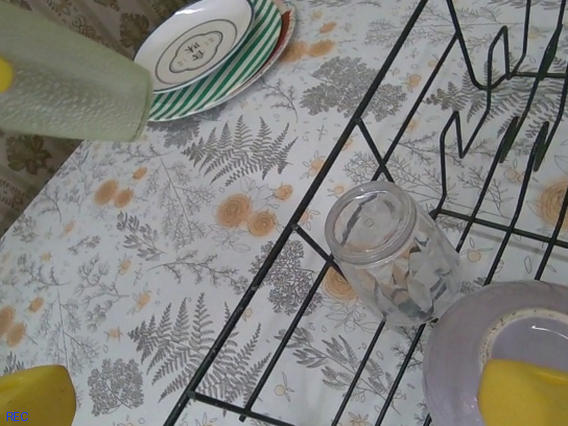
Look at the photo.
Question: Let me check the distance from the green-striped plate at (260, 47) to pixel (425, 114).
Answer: About 0.245 m.

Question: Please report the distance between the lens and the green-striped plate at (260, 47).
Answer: About 0.531 m.

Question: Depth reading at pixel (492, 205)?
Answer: About 0.323 m.

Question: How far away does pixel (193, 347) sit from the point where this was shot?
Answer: About 0.359 m.

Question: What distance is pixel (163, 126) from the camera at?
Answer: About 0.562 m.

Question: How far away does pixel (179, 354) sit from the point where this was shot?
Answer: About 0.361 m.

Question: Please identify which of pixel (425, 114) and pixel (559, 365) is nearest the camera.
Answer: Pixel (559, 365).

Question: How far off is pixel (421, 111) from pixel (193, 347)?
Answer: About 0.307 m.

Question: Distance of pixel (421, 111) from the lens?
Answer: About 0.399 m.

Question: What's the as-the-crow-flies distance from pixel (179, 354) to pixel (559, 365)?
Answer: About 0.290 m.

